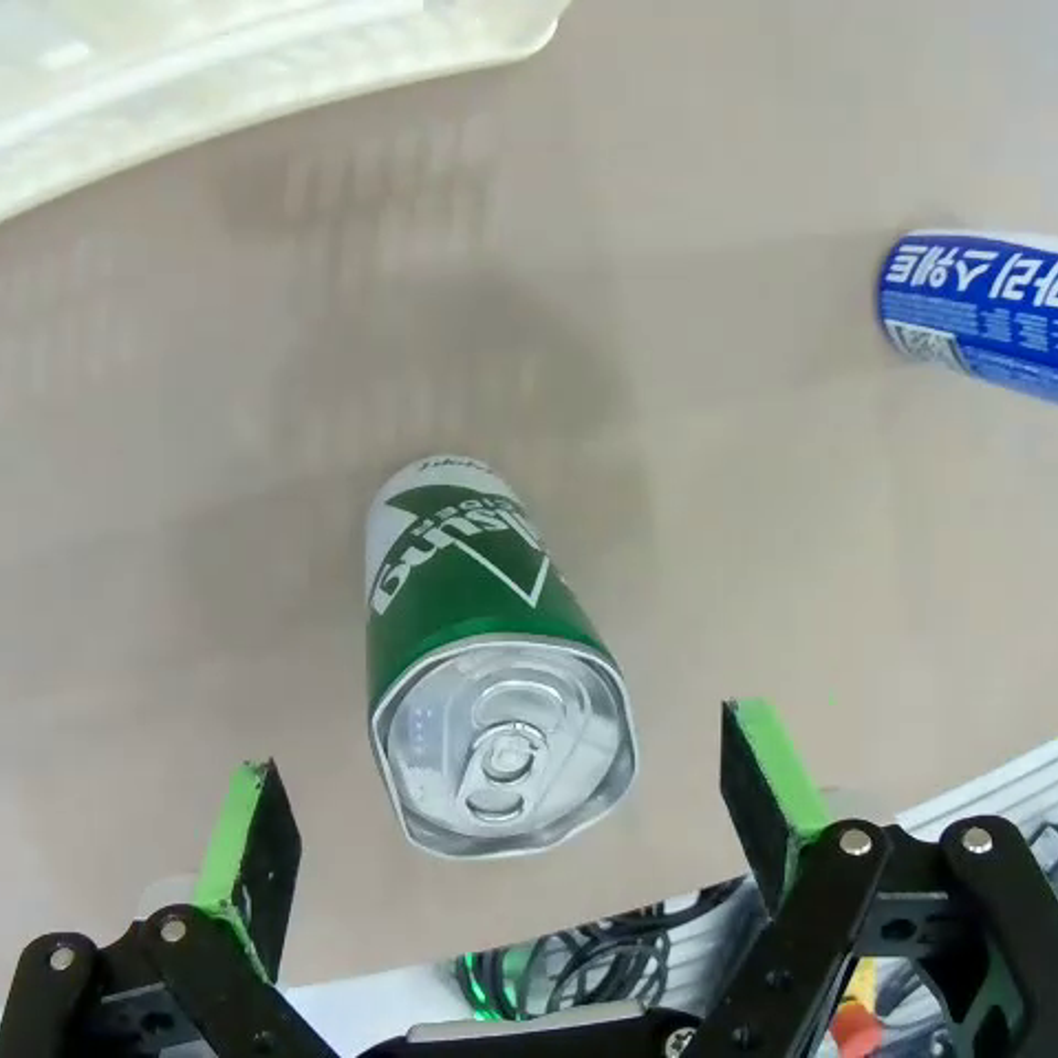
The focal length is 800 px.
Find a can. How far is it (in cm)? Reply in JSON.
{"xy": [499, 695], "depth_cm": 14.3}
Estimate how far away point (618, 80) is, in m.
0.228
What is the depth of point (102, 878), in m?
0.309
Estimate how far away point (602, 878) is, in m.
0.337
